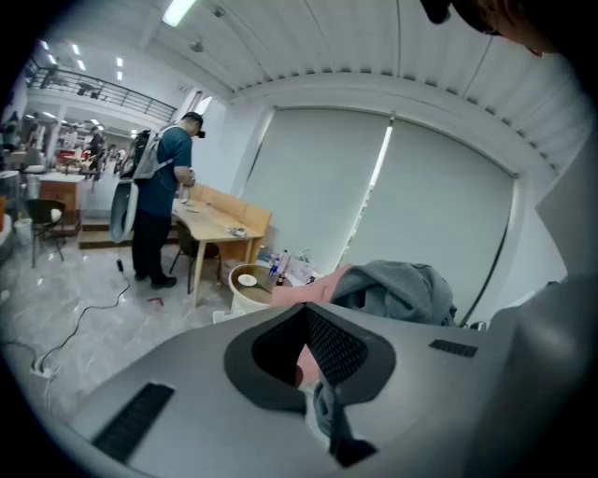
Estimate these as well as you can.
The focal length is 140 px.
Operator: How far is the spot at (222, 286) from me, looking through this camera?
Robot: 1.370 meters
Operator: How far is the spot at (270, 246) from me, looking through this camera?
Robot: 1.700 meters
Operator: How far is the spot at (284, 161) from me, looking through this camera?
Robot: 1.562 meters
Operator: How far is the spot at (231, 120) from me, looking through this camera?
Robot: 1.534 meters
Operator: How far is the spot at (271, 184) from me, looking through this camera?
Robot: 1.636 meters
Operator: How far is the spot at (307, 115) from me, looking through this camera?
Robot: 1.420 meters
